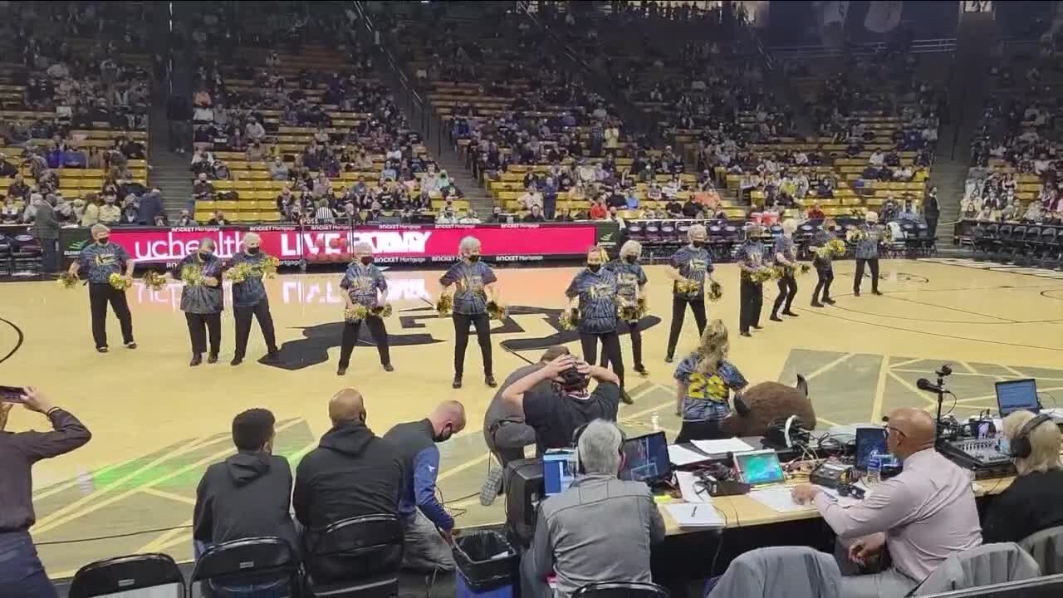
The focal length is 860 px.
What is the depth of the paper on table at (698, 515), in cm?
440.2
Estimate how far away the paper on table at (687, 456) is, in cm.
519.9
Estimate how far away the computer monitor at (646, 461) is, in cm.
475.4
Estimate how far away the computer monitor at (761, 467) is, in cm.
495.3
